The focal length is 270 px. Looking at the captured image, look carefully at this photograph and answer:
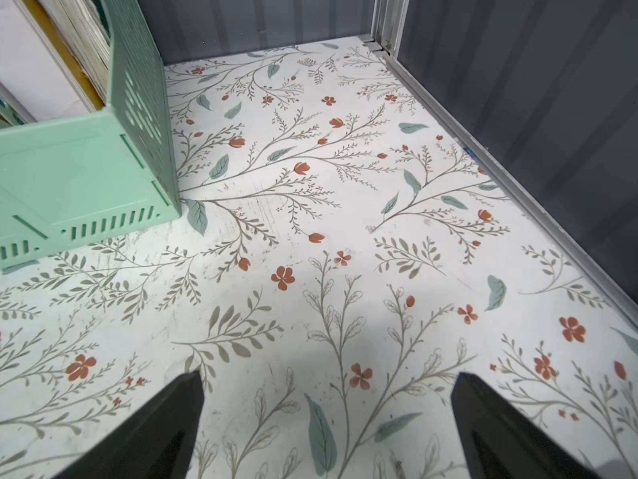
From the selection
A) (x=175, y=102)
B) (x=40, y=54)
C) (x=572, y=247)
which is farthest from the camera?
(x=175, y=102)

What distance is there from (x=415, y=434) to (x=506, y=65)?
1.071 ft

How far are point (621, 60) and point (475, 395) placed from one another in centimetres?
26.9

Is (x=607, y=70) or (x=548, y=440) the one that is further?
(x=607, y=70)

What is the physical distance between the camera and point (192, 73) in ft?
1.21

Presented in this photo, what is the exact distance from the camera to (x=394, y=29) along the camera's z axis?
40.4 cm

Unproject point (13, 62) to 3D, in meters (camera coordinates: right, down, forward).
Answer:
(-0.204, -0.111, 0.186)

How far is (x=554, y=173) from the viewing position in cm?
25.0

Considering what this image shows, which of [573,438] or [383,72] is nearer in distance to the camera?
[573,438]

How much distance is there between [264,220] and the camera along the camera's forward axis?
23.9 cm

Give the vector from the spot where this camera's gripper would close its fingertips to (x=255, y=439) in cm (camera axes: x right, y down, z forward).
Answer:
(-4.1, 5.6, 6.0)

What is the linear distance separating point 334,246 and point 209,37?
38.5 centimetres

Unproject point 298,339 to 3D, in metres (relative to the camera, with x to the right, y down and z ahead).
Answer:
(-0.014, 0.063, 0.185)

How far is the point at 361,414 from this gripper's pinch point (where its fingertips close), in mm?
84

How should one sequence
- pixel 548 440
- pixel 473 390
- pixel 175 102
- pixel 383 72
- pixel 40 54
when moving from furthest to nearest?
pixel 383 72 → pixel 175 102 → pixel 40 54 → pixel 473 390 → pixel 548 440

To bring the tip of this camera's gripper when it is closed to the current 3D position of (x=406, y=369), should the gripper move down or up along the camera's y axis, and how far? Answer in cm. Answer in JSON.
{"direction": "down", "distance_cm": 3.0}

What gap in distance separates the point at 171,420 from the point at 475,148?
1.141 feet

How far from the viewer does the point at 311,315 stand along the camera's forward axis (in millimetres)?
194

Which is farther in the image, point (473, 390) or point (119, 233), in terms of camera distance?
point (119, 233)

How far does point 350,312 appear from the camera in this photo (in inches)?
7.66

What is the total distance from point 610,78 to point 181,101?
420 mm

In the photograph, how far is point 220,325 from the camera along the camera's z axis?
0.19 meters

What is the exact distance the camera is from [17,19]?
0.572ft

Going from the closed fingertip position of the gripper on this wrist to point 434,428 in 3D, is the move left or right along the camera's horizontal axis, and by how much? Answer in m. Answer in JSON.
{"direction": "right", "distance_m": 0.064}

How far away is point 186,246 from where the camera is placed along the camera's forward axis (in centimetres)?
22.5

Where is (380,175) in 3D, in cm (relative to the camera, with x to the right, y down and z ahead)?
(6.3, -6.1, 27.1)

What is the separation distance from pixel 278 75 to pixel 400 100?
17.0cm
